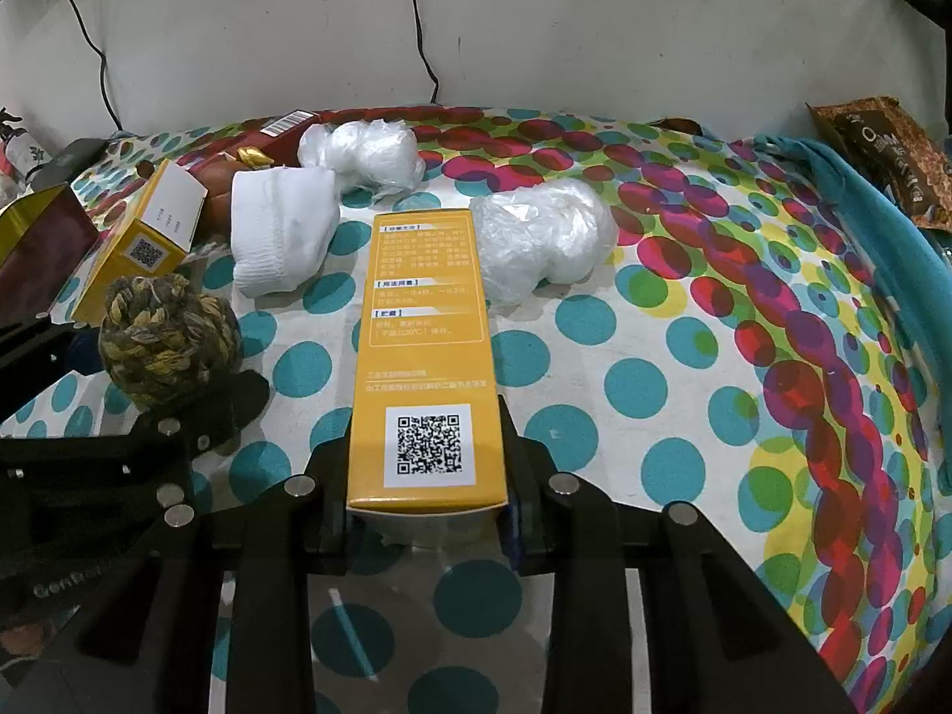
Prompt: What width must the gripper clear to close on the yellow medicine box at (427, 346)?
Response: 3.0 centimetres wide.

Prompt: What's the camera's distance to the yellow medicine box at (427, 346)?
Response: Estimated at 9.0 centimetres.

Prompt: please estimate depth for the dotted cloth at (658, 386)
Response: 12.7 centimetres.

